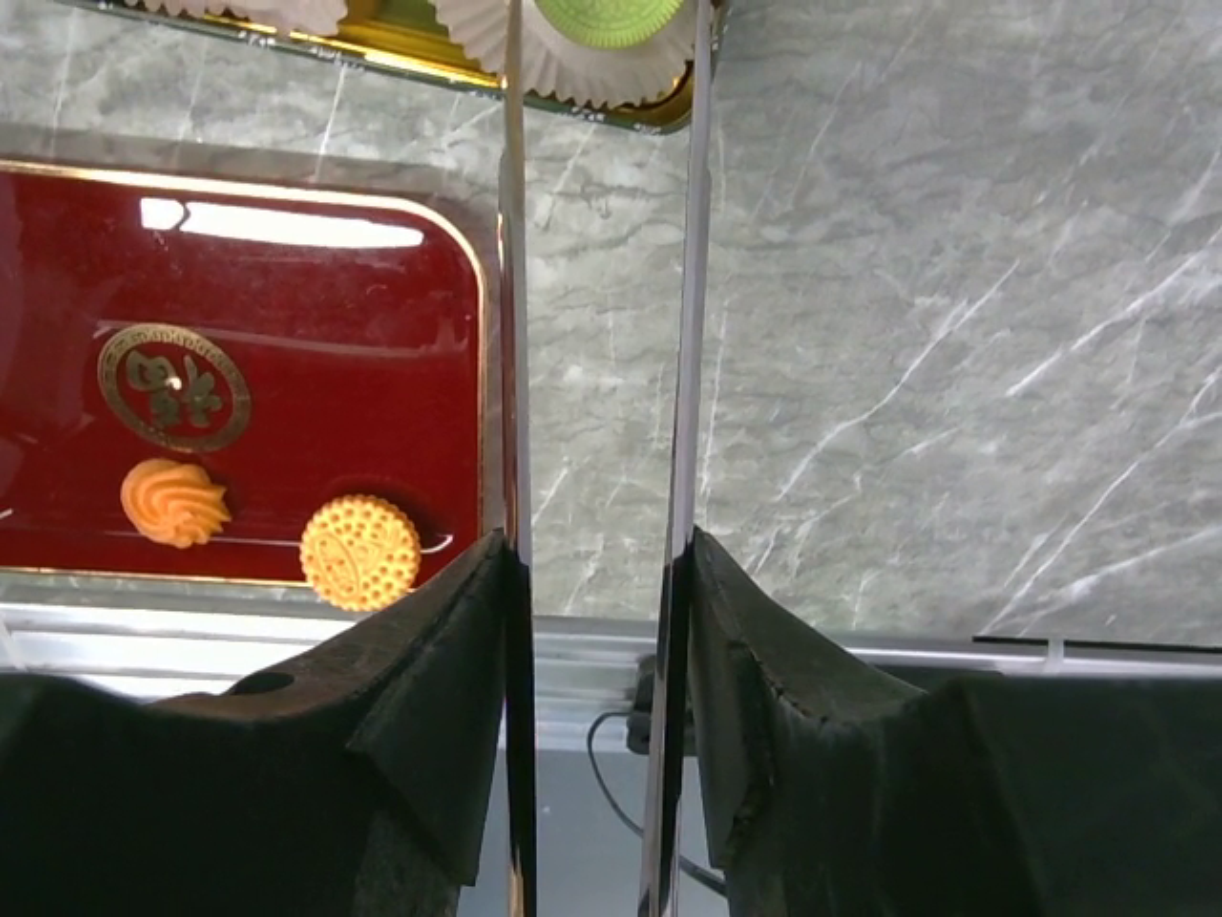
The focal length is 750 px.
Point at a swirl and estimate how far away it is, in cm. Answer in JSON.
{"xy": [172, 501], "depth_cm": 30.0}
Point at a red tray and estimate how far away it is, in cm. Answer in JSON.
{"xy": [281, 339], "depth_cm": 27.6}
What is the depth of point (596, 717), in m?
0.41
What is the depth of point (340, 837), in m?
0.06
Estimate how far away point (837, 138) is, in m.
0.25
